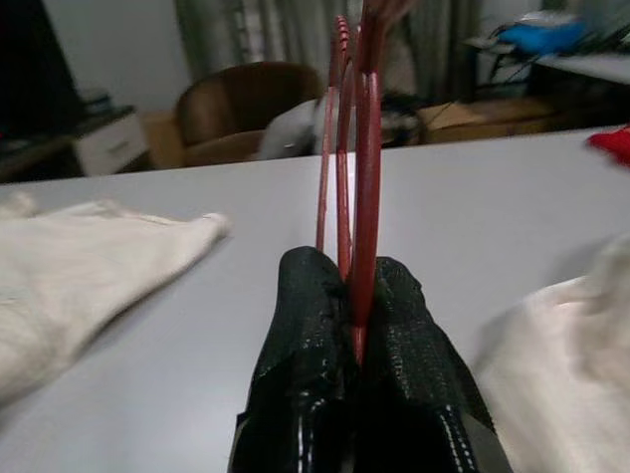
Quick one: how much further out is the point at (48, 301) than the point at (319, 318)? Use metres. Use a full sentence.
The depth offset of the point at (48, 301) relative to the point at (319, 318) is 0.275 meters.
What depth would a depth sensor at the camera report for the point at (545, 412)? Use metres. Use a full sentence.
Relative to the camera, the point at (545, 412) sits at a depth of 0.193 meters.
Pick the nearer of the point at (84, 267) and the point at (280, 325). Use a full sentence.
Of the point at (84, 267) and the point at (280, 325), the shallower in depth is the point at (280, 325).
what depth is the point at (318, 329) at
Use metres. Use a full sentence.
The image puts the point at (318, 329) at a depth of 0.064 meters.
Give the 3D distance separating the point at (545, 412) and the point at (319, 318). Use metres. Use a full sentence.
As the crow flies, the point at (545, 412) to the point at (319, 318) is 0.180 meters.
what is distance between the point at (318, 329) and the point at (360, 105)
Use metres. Use a full sentence.
The 3D distance between the point at (318, 329) and the point at (360, 105) comes to 0.037 meters.
Quick sanity check: the point at (360, 105) more than 0.1 meters out from the camera?
no
Judging from the image, how far is the point at (280, 325) from the point at (48, 301)? Use metres. Use a full sentence.
A straight line from the point at (280, 325) to the point at (48, 301) would be 0.352 meters long.
